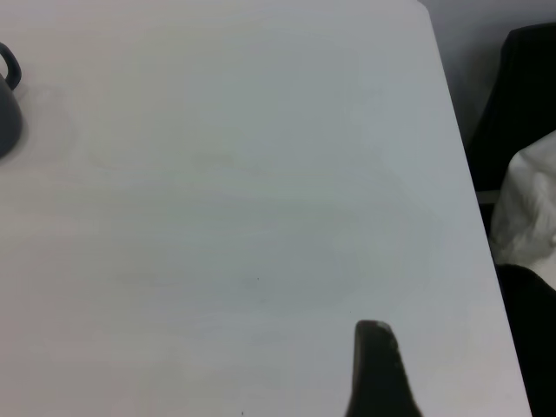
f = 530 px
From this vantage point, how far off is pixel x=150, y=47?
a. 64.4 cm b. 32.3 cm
a.
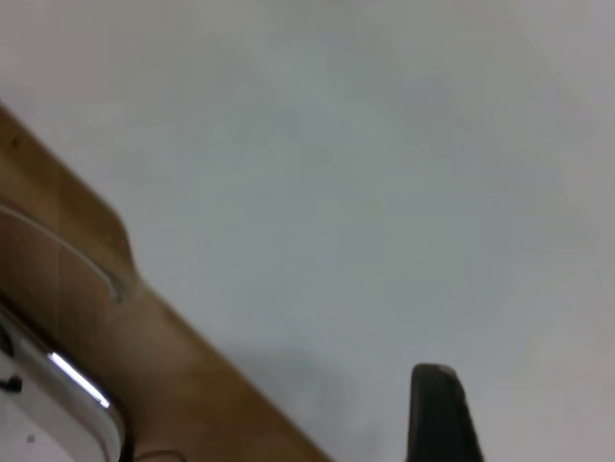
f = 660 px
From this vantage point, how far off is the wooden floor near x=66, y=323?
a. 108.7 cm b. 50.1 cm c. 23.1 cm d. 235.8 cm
b.
